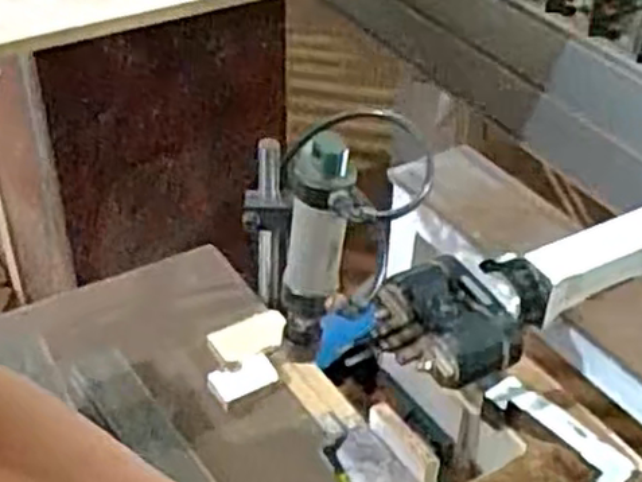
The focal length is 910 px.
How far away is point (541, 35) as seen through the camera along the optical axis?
168.7cm

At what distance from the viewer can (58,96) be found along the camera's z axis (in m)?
1.675

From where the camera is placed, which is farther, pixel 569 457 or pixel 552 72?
pixel 552 72

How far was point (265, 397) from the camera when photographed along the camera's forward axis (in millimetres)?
866

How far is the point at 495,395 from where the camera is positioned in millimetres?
1197

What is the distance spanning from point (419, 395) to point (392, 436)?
1.530 feet

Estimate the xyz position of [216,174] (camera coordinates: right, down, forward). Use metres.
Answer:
(-0.195, -0.124, 1.695)

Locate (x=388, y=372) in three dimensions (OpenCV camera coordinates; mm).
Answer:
(95, 185, 1286)

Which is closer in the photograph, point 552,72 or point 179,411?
point 179,411

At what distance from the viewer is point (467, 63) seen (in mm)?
1905

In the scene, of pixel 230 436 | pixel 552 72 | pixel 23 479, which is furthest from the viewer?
pixel 552 72

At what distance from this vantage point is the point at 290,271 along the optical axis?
77.1cm

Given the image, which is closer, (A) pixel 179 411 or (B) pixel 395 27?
(A) pixel 179 411

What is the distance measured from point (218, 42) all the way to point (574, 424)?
2.745 feet

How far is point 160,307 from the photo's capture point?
3.203 feet

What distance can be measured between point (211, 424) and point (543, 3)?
1148 mm

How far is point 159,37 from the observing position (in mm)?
1552

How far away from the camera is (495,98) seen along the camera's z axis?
1.886 meters

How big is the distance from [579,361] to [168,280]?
18.80 inches

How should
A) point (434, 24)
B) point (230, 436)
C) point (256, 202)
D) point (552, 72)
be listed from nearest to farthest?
1. point (230, 436)
2. point (256, 202)
3. point (552, 72)
4. point (434, 24)

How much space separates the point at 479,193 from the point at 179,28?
2.080 feet

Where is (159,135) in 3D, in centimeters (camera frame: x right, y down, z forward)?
(-29.7, -19.4, 167.7)

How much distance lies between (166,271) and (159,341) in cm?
13.6
